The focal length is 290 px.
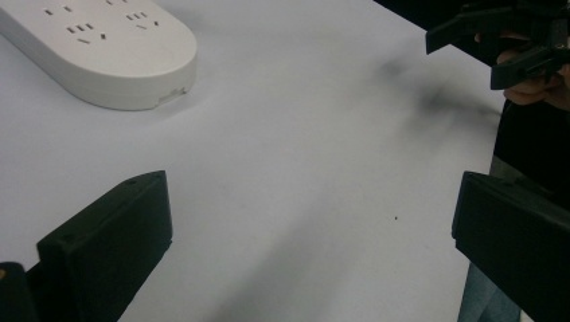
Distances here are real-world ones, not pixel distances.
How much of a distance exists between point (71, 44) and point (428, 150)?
309 mm

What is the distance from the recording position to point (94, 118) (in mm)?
197

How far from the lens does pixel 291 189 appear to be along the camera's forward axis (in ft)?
0.691

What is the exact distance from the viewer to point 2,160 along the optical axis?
0.162 m

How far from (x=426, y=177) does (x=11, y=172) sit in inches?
11.76

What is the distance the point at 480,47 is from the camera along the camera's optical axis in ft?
1.021

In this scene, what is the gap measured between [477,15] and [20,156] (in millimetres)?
393

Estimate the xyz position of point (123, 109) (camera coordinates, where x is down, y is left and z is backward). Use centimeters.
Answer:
(-3.6, 11.3, -20.3)

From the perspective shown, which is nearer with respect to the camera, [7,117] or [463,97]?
[7,117]

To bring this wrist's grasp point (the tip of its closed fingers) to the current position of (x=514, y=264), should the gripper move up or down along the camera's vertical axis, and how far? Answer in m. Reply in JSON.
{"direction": "down", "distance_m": 0.018}

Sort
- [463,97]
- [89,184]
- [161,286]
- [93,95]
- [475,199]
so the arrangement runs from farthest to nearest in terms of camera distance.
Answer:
[463,97] > [93,95] > [89,184] > [161,286] > [475,199]

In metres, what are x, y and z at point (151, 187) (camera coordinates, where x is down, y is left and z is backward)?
(0.007, 0.036, -0.077)

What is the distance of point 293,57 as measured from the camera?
325 mm

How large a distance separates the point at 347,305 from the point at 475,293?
0.104 meters

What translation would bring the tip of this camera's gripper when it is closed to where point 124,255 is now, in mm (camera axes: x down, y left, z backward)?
(14, 47, 47)

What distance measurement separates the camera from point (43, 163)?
0.553ft

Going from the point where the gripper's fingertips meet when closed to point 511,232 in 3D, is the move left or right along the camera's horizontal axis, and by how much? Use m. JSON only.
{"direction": "right", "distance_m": 0.045}

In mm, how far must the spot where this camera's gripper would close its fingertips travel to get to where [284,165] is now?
110

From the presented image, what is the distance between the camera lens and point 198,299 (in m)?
0.149

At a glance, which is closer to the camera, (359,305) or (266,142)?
(359,305)

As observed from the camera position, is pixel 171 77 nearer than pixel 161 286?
No

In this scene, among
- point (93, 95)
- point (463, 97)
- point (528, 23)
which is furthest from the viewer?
point (463, 97)

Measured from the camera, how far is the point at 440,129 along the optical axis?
32.4 centimetres

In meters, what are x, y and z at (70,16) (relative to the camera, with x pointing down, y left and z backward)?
(-0.102, 0.151, -0.204)

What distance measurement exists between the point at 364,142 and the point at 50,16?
10.16 inches

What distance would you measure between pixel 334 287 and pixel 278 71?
212 mm

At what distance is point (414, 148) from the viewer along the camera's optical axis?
0.943 feet
